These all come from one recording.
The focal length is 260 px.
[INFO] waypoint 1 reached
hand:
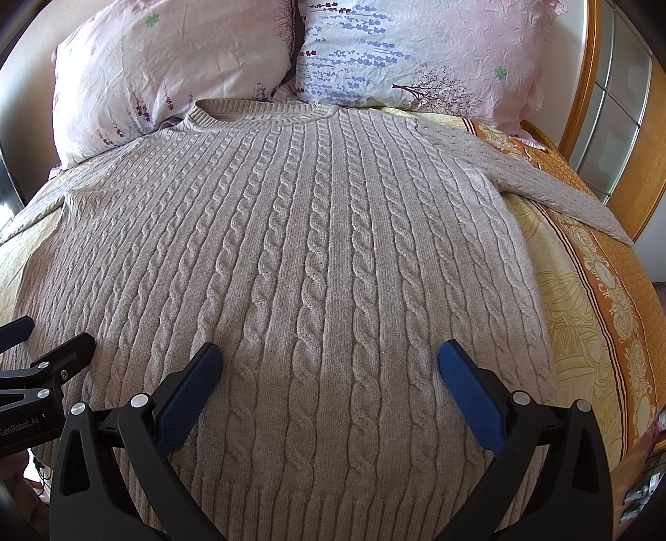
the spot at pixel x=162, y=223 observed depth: 5.9 inches
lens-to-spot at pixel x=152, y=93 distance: 9.7 inches
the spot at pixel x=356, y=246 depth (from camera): 5.6 inches
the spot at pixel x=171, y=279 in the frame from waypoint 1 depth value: 4.8 inches
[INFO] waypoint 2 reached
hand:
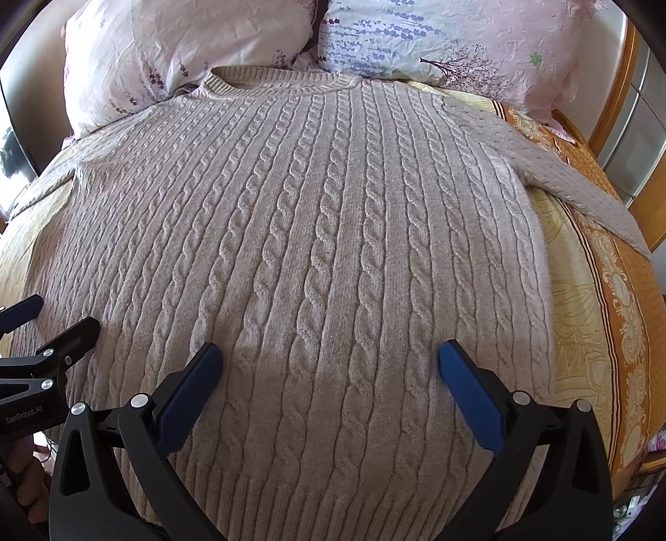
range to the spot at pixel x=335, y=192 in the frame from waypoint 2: 5.9 inches
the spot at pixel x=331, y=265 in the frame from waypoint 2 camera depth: 4.9 inches
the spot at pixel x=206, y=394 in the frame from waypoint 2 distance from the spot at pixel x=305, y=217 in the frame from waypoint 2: 4.0 inches
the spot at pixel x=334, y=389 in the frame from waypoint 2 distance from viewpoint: 3.8 inches
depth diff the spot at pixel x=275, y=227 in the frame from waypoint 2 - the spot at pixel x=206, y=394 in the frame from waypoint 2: 2.0 inches
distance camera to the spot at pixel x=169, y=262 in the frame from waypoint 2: 4.8 inches
